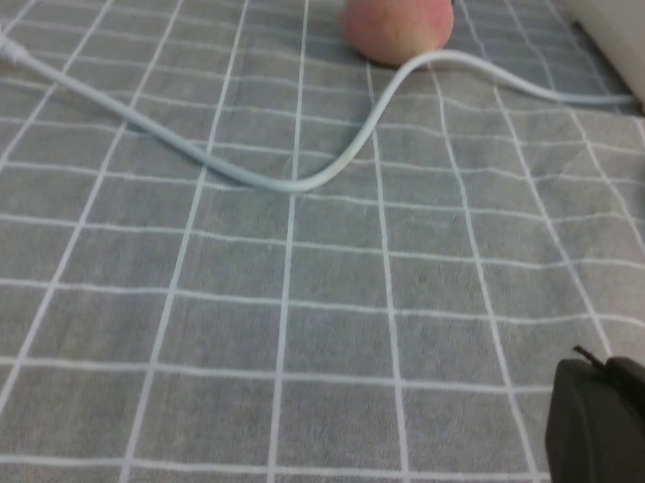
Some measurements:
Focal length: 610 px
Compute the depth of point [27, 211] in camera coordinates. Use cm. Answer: 26.8 cm
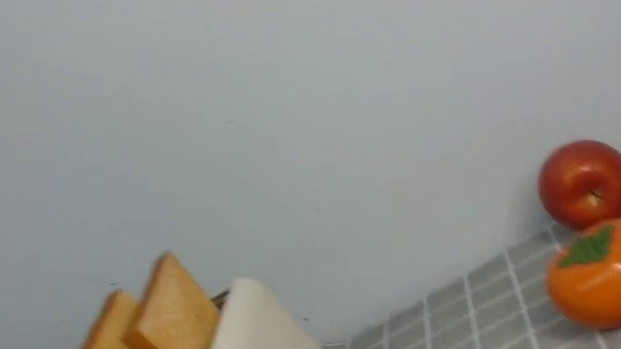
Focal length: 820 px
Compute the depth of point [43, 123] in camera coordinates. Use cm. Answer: 82.7 cm
